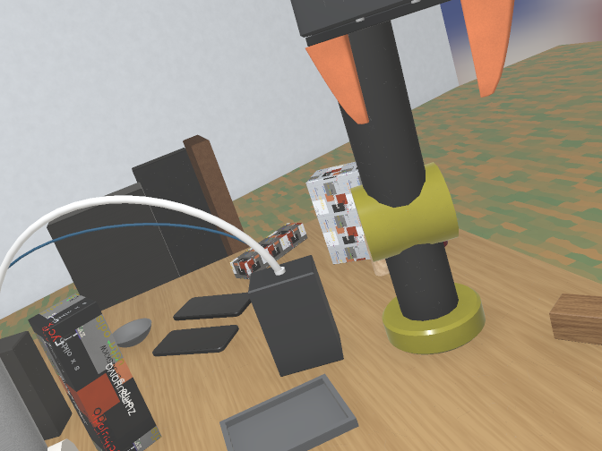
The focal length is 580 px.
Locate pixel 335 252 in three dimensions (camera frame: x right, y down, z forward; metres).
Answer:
(0.063, 0.050, 1.070)

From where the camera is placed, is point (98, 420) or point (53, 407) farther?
point (53, 407)

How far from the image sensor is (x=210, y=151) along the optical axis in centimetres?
227.8

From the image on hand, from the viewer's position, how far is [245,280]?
114.4cm

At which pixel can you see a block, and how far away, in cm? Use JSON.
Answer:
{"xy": [586, 319], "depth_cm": 65.3}

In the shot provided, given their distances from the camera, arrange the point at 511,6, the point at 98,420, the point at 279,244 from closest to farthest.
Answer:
1. the point at 511,6
2. the point at 98,420
3. the point at 279,244

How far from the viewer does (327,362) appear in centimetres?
78.1

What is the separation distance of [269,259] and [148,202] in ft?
0.563

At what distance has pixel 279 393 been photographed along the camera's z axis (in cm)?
75.5

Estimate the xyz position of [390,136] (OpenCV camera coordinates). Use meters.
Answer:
(0.097, -0.097, 0.639)

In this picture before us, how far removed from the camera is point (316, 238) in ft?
4.053

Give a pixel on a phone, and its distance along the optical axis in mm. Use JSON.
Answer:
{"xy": [213, 307], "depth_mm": 1052}

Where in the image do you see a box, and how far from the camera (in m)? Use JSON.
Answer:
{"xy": [273, 245], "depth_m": 1.182}

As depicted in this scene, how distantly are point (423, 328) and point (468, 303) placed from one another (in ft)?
0.231

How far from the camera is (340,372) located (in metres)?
0.757

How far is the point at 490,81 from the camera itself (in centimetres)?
34.2

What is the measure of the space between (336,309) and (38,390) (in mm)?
456

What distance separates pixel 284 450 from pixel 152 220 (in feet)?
5.213

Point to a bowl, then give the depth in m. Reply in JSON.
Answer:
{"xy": [132, 332], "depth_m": 1.065}

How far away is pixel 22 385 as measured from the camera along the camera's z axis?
0.789 metres

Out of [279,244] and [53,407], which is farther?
[279,244]
